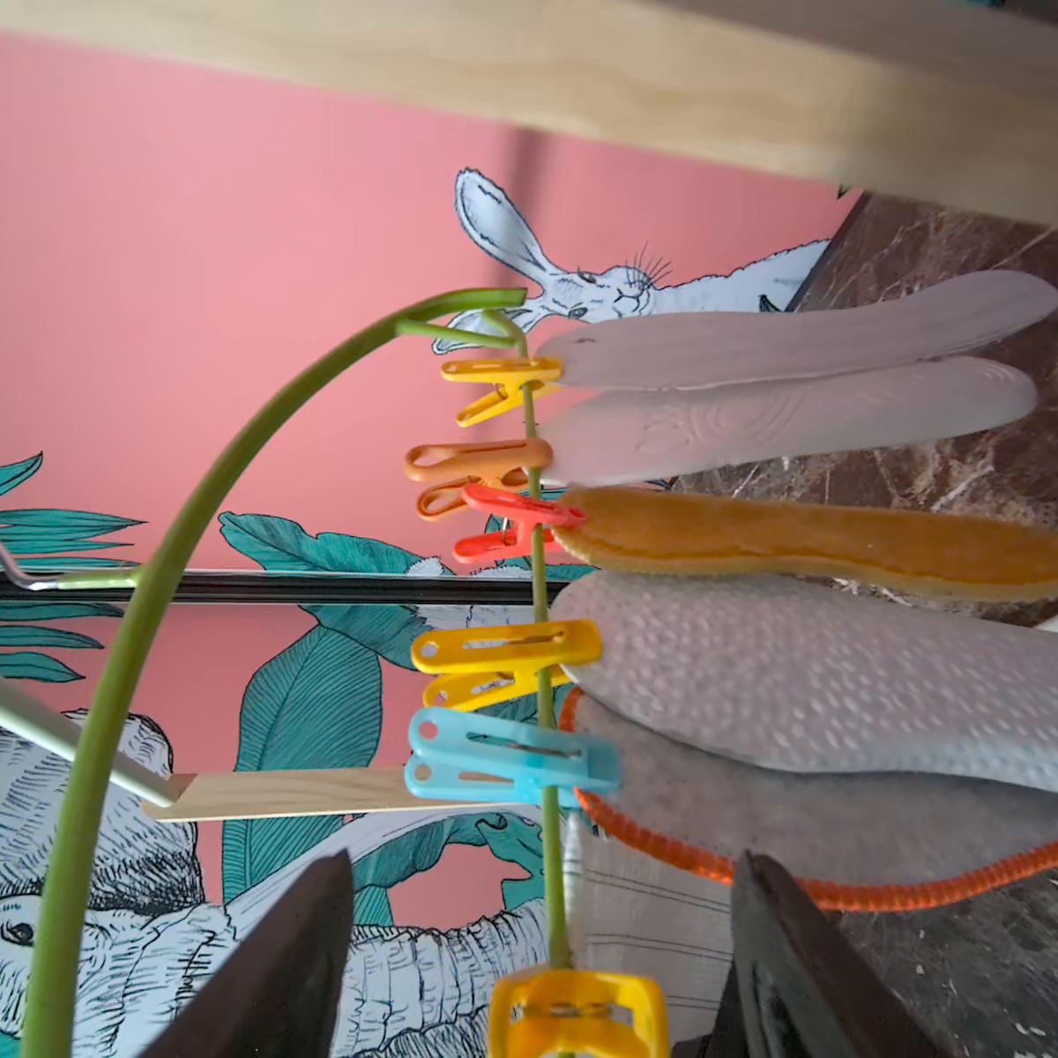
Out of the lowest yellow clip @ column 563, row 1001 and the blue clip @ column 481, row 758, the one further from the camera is the blue clip.
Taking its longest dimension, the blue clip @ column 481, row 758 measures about 5.4cm.
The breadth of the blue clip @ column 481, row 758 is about 2.2cm.
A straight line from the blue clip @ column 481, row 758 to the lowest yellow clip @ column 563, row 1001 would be 5.0cm long.
